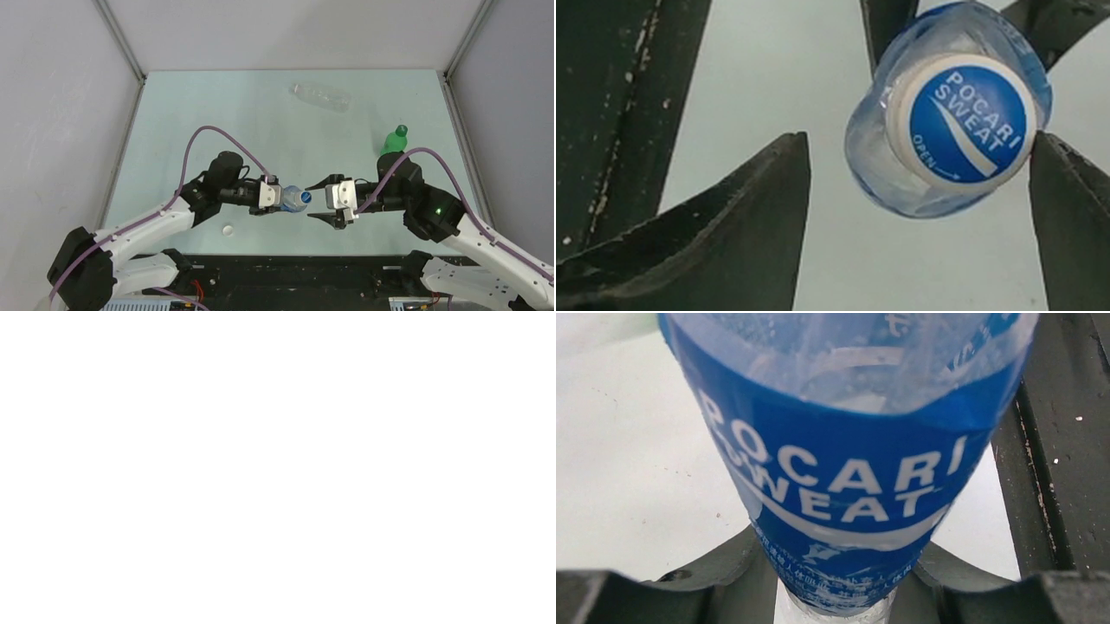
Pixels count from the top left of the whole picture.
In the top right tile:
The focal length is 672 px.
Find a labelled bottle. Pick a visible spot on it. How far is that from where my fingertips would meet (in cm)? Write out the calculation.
Where the fingertips would meet: at (916, 146), depth: about 14.9 cm
Labelled bottle: at (962, 122), depth: about 13.1 cm
Forward = object depth - fingertip depth = 13.1 - 14.9 = -1.8 cm
Right of the fingertips: about 0.9 cm
Down from the fingertips: about -0.7 cm
Straight-line distance = sqrt(forward^2 + right^2 + down^2) = sqrt((-1.8)^2 + 0.9^2 + (-0.7)^2) = 2.1 cm
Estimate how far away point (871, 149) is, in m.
0.181
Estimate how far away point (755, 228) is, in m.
0.102
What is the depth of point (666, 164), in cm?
38.4
